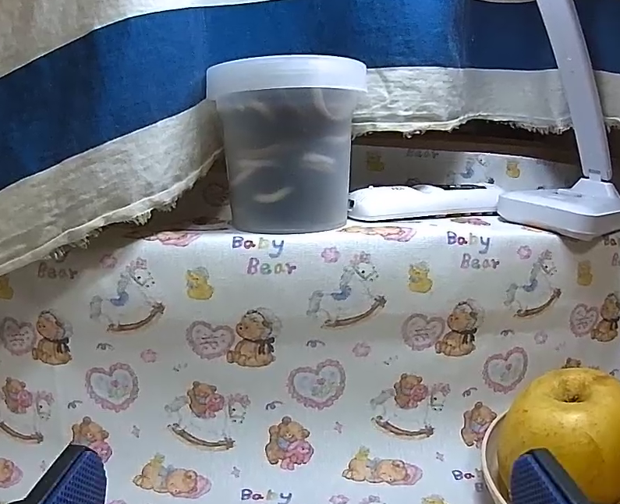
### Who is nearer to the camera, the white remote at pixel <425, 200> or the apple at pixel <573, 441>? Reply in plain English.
Between the apple at pixel <573, 441> and the white remote at pixel <425, 200>, the nearer to the camera turns out to be the apple.

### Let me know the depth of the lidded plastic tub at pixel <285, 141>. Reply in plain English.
Measured from the camera, the lidded plastic tub at pixel <285, 141> is 27.9 cm away.

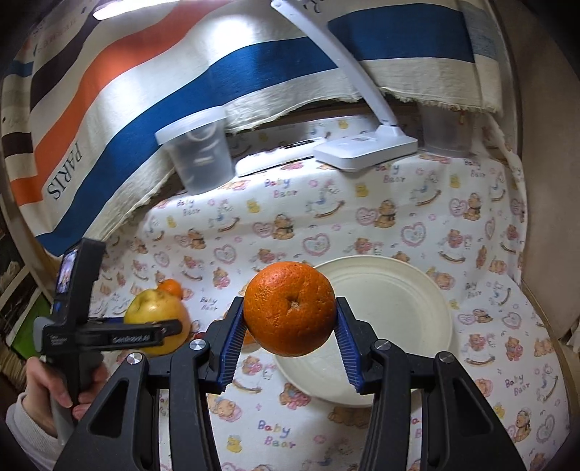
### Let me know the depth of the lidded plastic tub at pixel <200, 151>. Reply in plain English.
Measured from the camera, the lidded plastic tub at pixel <200, 151> is 25.1 cm away.

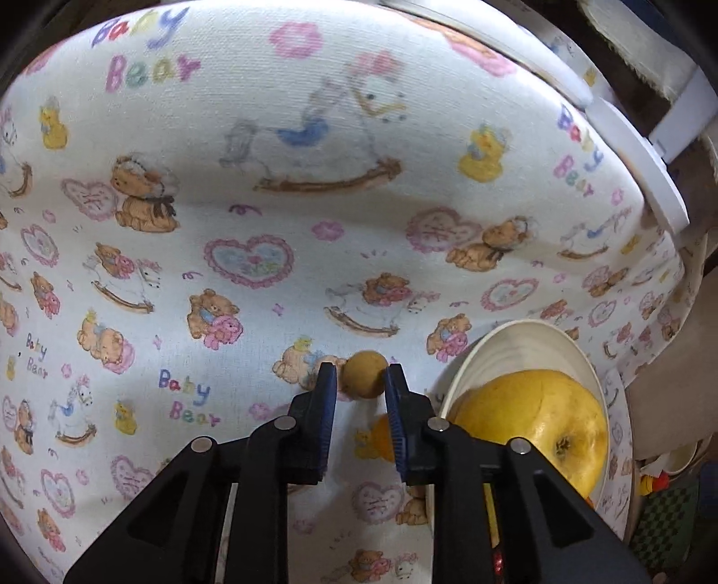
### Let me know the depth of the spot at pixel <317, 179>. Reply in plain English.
Measured from the camera, the spot at pixel <317, 179> is 7.0 cm away.

